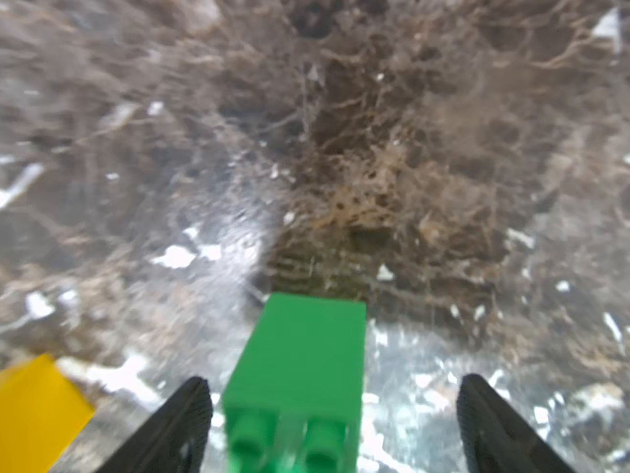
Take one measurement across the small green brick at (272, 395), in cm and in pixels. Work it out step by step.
Real size ≈ 3.2 cm
Opposite edges: (222, 393), (362, 401)
Apparent size = √((362 - 222)² + (401 - 393)²) = 140 px
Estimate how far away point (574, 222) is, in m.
0.089
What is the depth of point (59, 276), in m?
0.115
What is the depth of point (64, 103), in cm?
9.3
